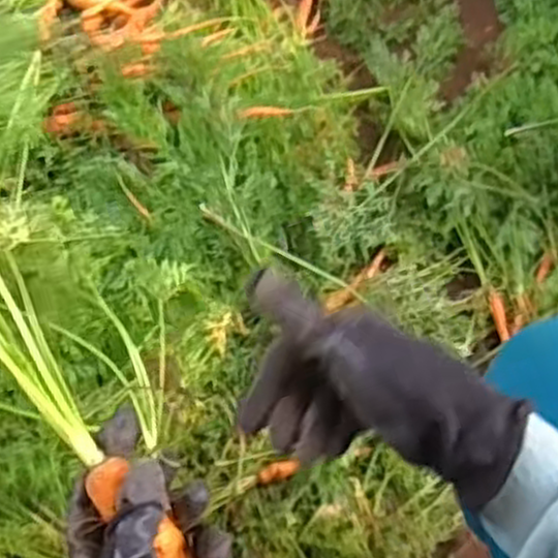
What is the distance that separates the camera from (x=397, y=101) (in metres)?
0.958

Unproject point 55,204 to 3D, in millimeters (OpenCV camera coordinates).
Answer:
(-167, -56, 625)

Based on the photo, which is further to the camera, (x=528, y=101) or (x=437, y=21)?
(x=437, y=21)

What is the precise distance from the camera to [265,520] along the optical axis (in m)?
0.744

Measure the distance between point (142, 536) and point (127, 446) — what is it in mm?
60

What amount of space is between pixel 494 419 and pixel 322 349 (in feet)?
0.298

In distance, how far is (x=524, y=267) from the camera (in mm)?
821

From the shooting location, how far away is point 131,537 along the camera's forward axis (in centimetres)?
40.0

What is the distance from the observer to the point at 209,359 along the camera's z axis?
0.780m

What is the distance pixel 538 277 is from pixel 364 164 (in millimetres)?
236

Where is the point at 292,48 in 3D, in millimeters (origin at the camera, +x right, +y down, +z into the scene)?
(16, -260, 939)

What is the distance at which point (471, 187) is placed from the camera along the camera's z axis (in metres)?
0.851

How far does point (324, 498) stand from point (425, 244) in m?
0.286

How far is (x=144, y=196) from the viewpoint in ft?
2.482

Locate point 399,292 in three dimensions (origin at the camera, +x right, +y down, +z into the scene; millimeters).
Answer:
(120, 14, 816)

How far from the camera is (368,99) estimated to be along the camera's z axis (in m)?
0.971

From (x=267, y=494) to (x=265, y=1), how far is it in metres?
0.589

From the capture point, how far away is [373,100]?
971 millimetres

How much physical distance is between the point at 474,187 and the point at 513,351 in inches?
13.19

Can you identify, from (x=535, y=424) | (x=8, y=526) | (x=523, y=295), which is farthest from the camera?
(x=523, y=295)

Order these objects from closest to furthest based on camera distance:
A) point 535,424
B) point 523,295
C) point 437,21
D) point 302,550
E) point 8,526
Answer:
point 535,424, point 8,526, point 302,550, point 523,295, point 437,21

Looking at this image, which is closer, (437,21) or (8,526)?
(8,526)

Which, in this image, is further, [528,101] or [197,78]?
[528,101]
